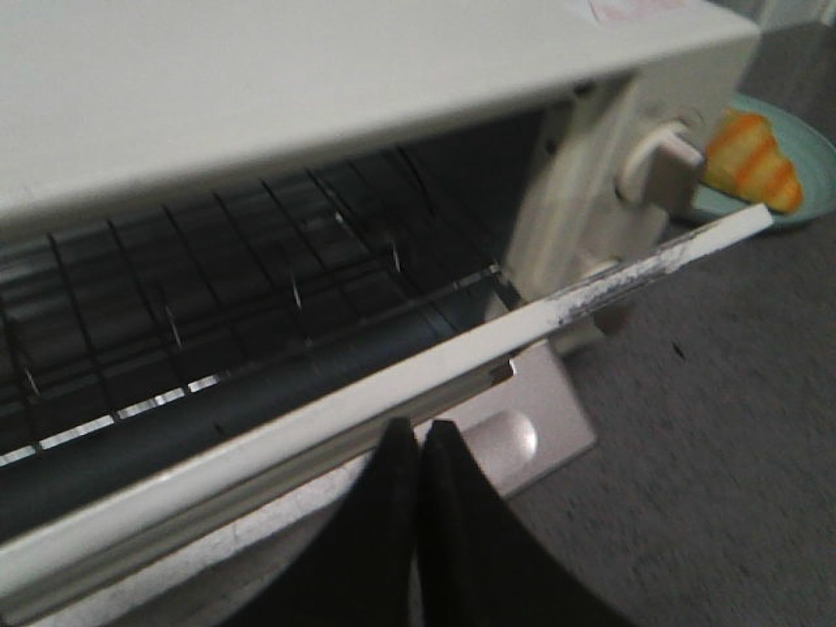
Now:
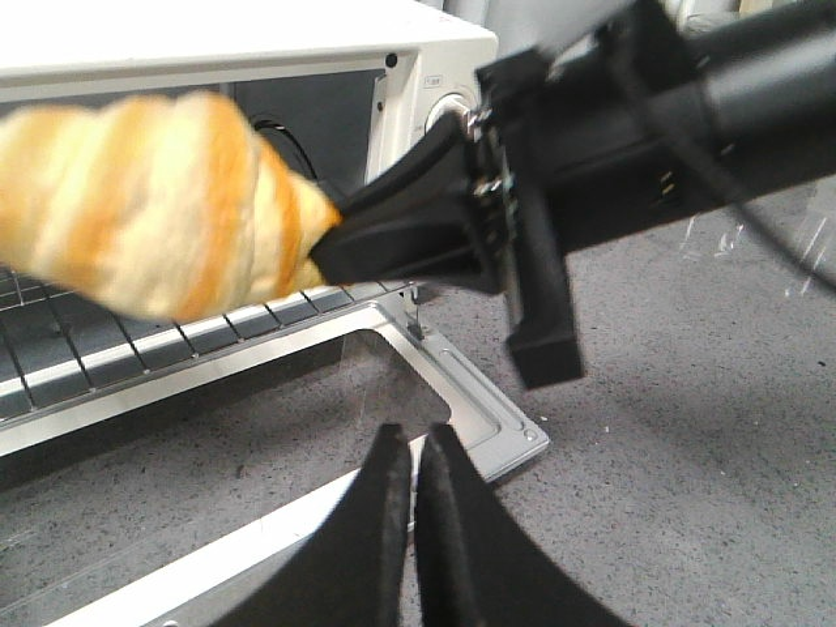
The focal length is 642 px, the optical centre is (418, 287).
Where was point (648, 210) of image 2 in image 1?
moved
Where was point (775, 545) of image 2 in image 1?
out of view
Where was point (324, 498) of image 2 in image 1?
out of view
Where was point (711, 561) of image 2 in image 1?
out of view
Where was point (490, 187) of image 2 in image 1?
moved
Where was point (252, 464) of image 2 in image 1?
out of view
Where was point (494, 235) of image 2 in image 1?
moved
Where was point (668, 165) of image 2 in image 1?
moved
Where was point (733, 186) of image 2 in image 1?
moved
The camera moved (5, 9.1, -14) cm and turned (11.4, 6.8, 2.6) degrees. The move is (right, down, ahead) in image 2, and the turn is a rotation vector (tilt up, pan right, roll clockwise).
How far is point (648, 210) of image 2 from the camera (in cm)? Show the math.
In image 1: it moved, so can't triangulate
Estimated depth ≈ 20.0 cm
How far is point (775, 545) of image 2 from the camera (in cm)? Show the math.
In image 1: out of view, so can't triangulate
Estimated depth ≈ 34.5 cm
